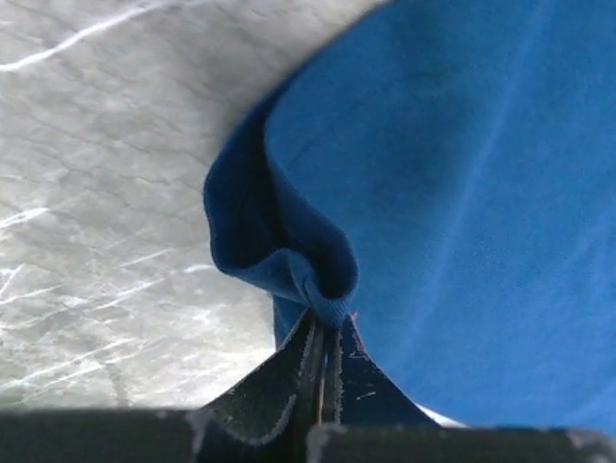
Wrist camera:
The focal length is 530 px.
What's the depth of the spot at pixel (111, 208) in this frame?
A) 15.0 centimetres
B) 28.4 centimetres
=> A) 15.0 centimetres
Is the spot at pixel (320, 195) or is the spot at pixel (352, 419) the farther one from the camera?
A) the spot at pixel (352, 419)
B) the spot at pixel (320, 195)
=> B) the spot at pixel (320, 195)
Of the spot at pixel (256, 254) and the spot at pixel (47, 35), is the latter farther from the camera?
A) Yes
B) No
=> B) No
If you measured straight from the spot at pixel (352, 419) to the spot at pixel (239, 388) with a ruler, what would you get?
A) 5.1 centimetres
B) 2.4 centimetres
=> B) 2.4 centimetres
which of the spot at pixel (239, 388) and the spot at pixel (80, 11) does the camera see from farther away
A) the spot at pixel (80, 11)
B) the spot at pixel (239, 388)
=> A) the spot at pixel (80, 11)
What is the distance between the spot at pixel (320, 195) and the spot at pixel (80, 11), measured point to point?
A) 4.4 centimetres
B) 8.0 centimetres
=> B) 8.0 centimetres
